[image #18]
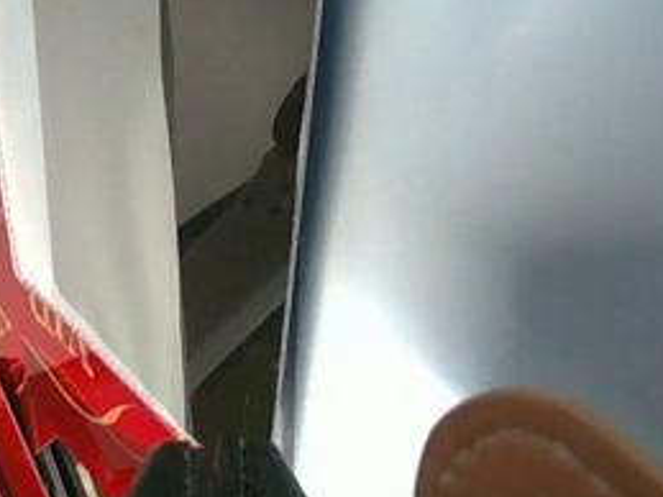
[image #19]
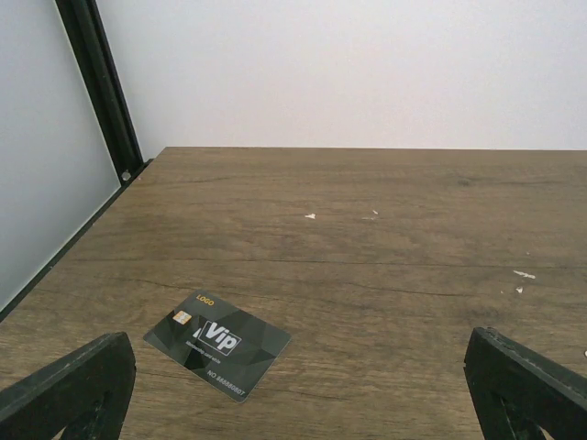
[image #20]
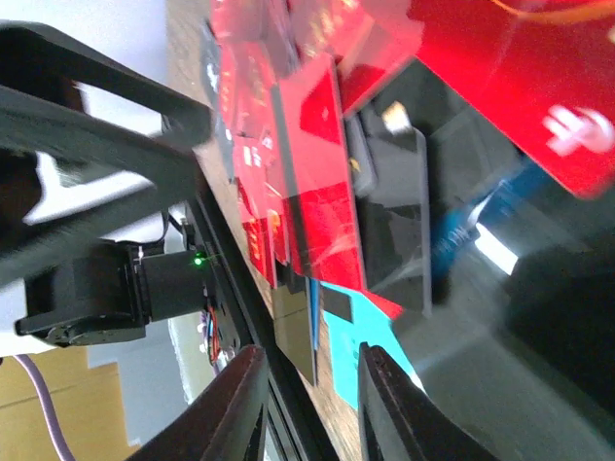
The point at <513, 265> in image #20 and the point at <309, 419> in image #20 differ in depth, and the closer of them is the point at <513, 265> in image #20.
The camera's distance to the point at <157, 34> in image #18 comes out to 11 cm.
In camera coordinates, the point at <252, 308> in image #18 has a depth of 11 cm.
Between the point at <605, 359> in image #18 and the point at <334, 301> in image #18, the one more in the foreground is the point at <605, 359> in image #18.
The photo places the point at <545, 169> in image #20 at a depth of 8 cm.
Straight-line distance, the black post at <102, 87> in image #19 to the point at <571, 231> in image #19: 52 cm.
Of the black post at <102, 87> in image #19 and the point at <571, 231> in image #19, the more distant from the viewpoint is the black post at <102, 87> in image #19.
